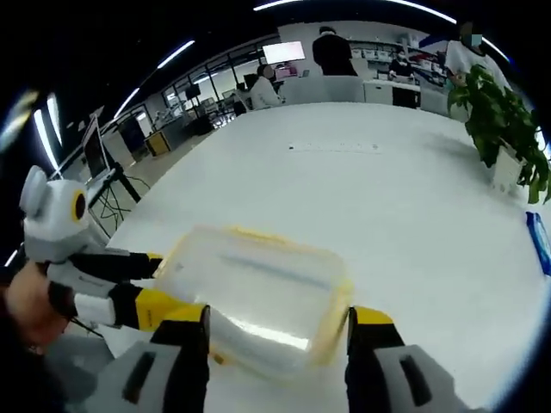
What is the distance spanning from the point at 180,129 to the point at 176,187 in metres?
4.701

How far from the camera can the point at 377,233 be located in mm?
213

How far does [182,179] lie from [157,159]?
14.902 feet

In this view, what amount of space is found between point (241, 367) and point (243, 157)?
473 millimetres

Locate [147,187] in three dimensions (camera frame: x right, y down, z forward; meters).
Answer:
(-2.338, -0.629, 2.651)

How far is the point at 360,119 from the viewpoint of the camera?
0.522 meters

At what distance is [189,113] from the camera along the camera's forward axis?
3.977 meters

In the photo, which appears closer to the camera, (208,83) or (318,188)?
(318,188)

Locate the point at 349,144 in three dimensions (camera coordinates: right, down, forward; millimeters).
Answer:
(181, -189, 392)

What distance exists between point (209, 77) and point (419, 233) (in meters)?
6.155

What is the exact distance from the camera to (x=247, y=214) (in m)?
0.301

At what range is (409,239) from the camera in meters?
0.191

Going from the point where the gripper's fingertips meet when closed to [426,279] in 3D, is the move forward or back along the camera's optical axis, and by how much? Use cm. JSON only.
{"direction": "forward", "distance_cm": 2.3}

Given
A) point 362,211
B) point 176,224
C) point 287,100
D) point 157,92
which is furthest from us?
point 157,92

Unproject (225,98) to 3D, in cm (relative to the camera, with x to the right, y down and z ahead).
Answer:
(-135.6, -327.1, 385.8)

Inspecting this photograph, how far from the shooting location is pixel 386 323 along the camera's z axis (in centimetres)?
7.1

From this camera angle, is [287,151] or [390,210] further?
[287,151]

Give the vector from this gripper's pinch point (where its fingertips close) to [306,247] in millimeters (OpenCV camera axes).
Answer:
(27, -22, 100)

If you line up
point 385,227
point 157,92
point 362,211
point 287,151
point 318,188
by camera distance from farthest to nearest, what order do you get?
point 157,92
point 287,151
point 318,188
point 362,211
point 385,227

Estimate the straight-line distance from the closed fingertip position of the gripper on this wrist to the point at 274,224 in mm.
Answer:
151

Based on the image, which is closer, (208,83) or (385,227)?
(385,227)

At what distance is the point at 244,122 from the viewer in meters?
0.799

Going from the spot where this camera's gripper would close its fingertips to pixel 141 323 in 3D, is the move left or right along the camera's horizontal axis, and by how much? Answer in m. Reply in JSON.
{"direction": "left", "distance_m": 0.098}

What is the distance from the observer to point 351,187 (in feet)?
0.937

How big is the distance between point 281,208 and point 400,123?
565 mm

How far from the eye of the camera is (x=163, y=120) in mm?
3710

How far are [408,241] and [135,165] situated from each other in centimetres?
667.6
